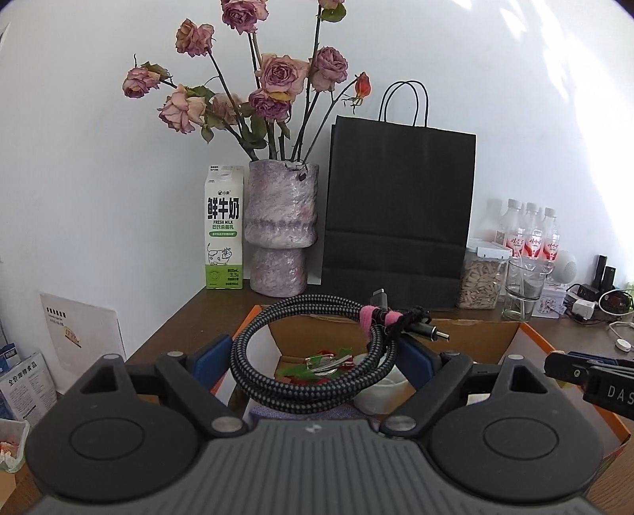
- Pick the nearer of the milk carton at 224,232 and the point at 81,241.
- The milk carton at 224,232
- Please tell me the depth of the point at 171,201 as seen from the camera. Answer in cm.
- 60.8 cm
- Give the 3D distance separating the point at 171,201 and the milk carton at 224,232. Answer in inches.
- 7.8 in
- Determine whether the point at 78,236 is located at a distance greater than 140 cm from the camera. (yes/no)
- No
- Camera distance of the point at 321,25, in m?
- 0.483 m
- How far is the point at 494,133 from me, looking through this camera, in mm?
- 521 mm
